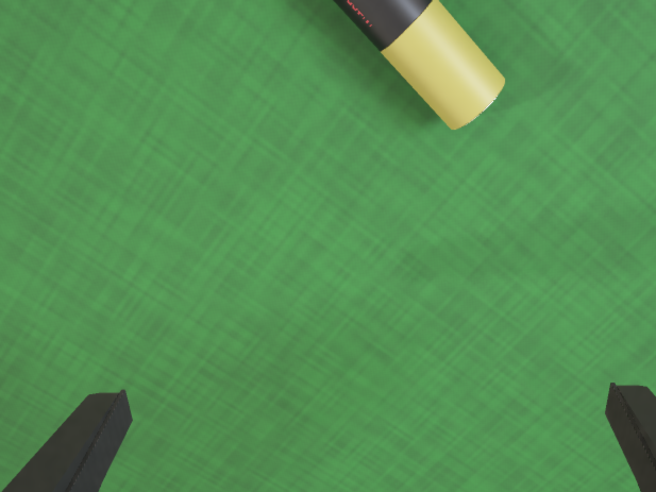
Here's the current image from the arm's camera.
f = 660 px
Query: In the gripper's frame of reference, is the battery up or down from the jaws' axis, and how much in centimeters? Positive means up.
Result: 5.5
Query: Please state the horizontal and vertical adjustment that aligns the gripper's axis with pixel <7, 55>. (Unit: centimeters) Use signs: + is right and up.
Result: [-7.4, 5.2]
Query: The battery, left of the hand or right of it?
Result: right
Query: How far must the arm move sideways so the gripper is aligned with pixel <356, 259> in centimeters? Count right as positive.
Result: -0.3
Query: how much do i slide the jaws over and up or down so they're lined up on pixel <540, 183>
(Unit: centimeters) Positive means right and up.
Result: [3.8, 2.5]
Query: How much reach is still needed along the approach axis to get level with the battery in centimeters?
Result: 3.2
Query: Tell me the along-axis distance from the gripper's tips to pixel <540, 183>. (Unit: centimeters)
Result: 4.5
